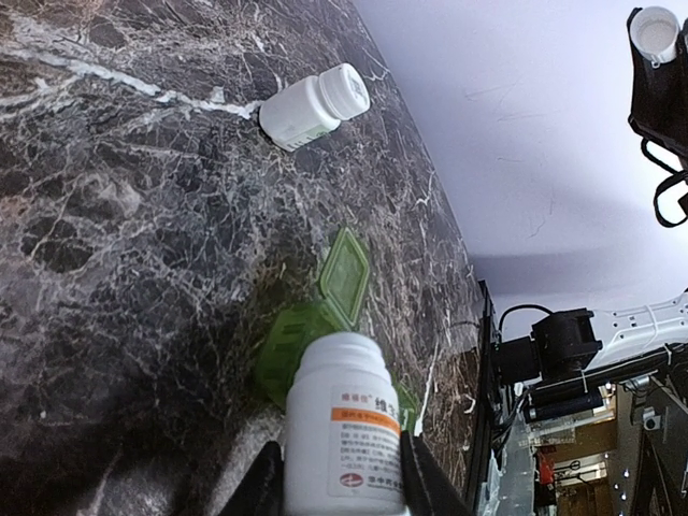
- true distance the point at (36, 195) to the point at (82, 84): 4 centimetres
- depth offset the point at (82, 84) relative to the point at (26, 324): 3 centimetres
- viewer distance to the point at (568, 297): 62 centimetres
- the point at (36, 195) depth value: 7 centimetres
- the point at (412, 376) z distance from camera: 24 centimetres
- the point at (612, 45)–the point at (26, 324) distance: 75 centimetres
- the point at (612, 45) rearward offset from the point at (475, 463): 11 centimetres
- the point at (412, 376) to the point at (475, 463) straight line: 18 centimetres
